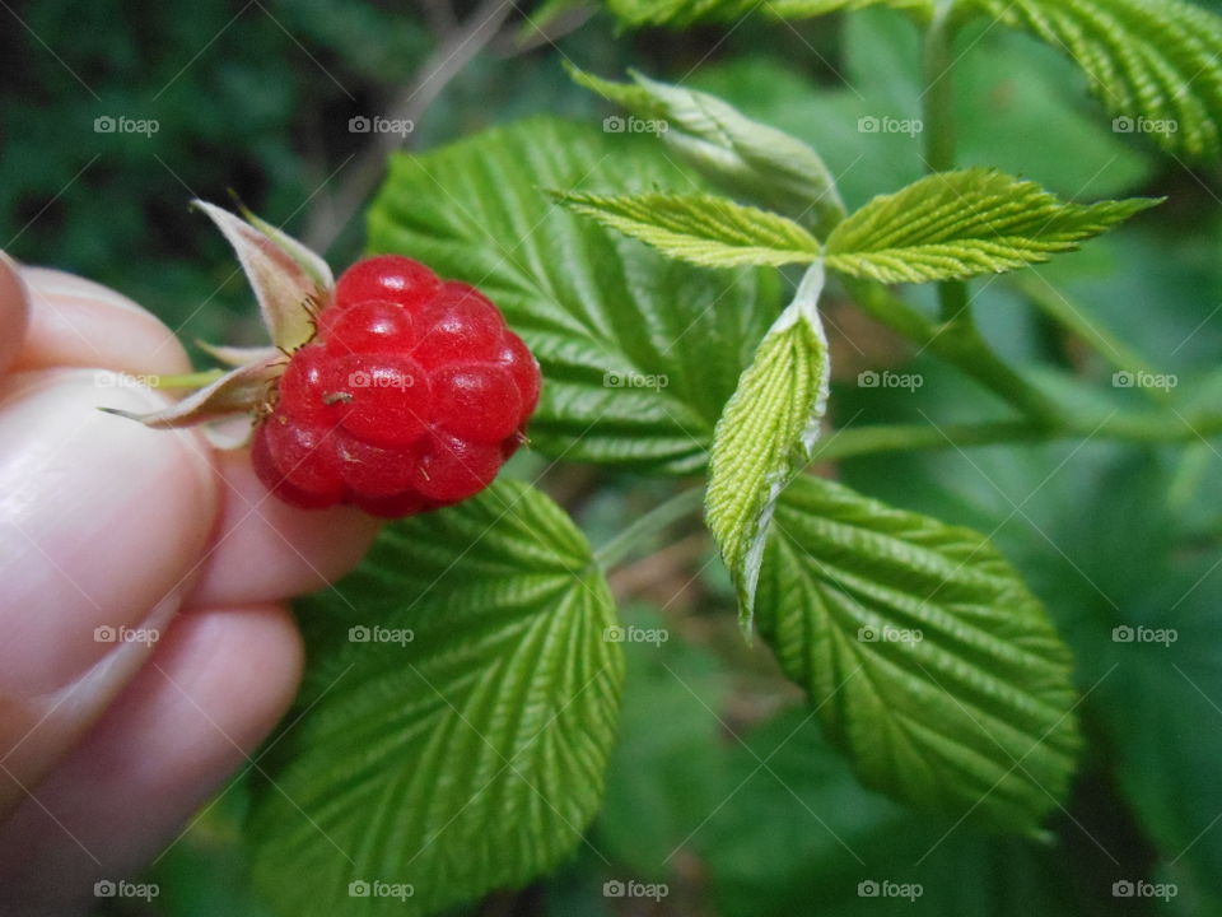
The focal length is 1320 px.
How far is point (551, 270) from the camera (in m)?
0.09
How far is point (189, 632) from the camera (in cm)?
9.0
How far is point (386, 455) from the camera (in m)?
0.08
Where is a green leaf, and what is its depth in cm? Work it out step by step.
Pixel: (583, 287)
Opposite edges: (442, 149), (717, 417)
Size in pixels = sqrt((717 - 442)^2 + (417 - 149)^2) = 384 px
True size: about 2.7 cm
Distance from the camera = focal length * true size / size in pixels = 1320 * 2.7 / 384 = 9.3 cm
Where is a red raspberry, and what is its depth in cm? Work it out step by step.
Pixel: (397, 396)
Opposite edges: (267, 485), (504, 322)
Size in pixels = sqrt((504 - 267)^2 + (485 - 322)^2) = 288 px
True size: about 1.7 cm
Distance from the camera = focal length * true size / size in pixels = 1320 * 1.7 / 288 = 7.8 cm
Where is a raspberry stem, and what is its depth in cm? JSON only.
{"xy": [185, 380], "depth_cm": 8.1}
